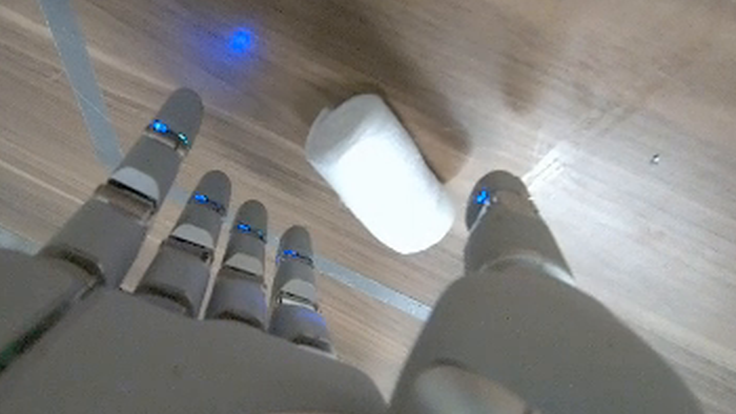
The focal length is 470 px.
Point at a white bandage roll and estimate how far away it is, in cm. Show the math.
Position in the image: (381, 175)
Endpoints: (329, 107), (435, 243)
Size in pixels = sqrt((435 - 329)^2 + (243 - 107)^2) = 172 px
Physical size: about 6.1 cm
Distance from the camera = focal length * physical size / size in pixels = 470 * 6.1 / 172 = 16.7 cm
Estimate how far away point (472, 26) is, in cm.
13.6
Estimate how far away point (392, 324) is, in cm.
30.8
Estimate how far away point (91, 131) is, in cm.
27.1
